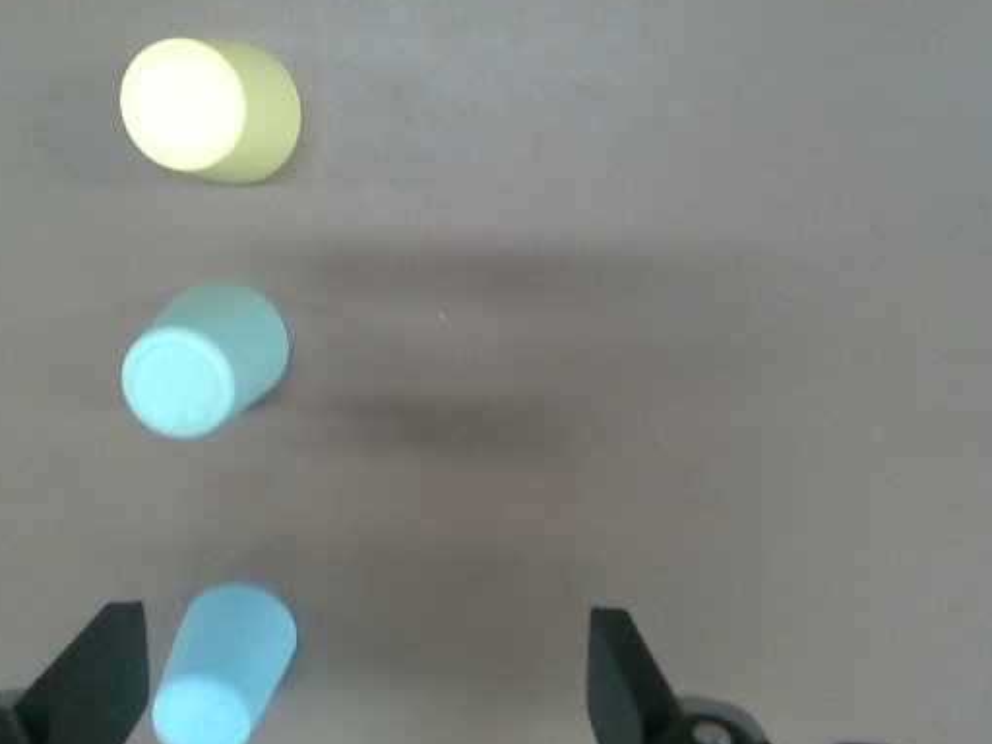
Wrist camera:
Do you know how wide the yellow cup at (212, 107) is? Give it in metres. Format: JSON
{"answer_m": 0.059}

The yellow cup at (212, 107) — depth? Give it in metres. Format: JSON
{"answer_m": 0.328}

